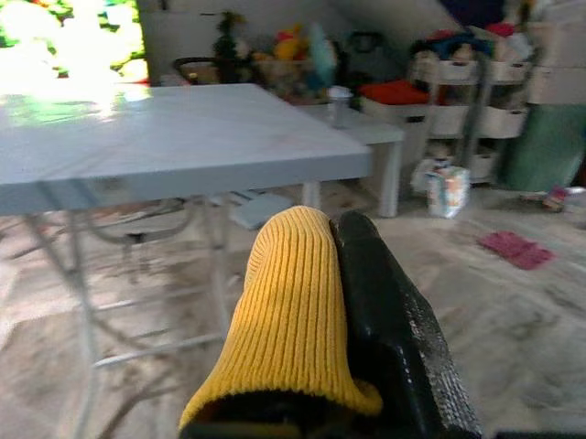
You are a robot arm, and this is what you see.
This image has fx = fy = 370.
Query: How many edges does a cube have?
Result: Twelve
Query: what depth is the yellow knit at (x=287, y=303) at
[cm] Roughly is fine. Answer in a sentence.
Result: It's about 6 centimeters away.
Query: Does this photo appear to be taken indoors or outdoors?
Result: Indoors
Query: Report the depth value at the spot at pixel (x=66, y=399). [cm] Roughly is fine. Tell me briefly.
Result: Somewhere near 94 centimeters.
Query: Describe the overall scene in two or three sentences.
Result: A cluttered room has a pale table with thin metal legs on the left and storage shelves piled with items at the back. In the foreground, a yellow knitted item sits next to a dark object. Various things are scattered on the floor, and a bright, colourful area glows at the upper left.
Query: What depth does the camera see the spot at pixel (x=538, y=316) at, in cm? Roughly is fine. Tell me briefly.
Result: Roughly 125 centimeters.
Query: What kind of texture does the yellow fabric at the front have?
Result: Ribbed knit
